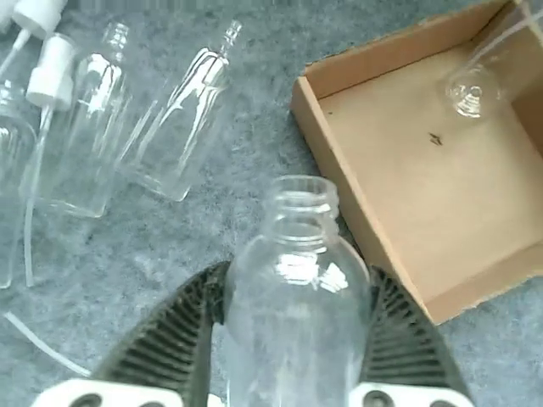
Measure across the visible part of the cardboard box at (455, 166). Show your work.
Physical size ≈ 15.7 cm
Edges: (398, 33), (508, 288)
Size in pixels = √((508 − 398)² + (288 − 33)²) = 278 px
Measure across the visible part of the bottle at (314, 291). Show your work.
Physical size ≈ 4.4 cm
Edges: (225, 291), (369, 291)
Size in pixels = 369 − 225 = 144 px
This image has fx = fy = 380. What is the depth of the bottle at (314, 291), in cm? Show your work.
Distance = focal length × physical size ÷ size in pixels = 380 × 4.4 ÷ 144 = 11.6 cm
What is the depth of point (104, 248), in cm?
22.6
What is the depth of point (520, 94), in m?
0.258
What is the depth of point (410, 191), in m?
0.250
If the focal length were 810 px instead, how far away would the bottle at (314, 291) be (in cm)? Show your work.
Distance = focal length × physical size ÷ size in pixels = 810 × 4.4 ÷ 144 = 24.8 cm
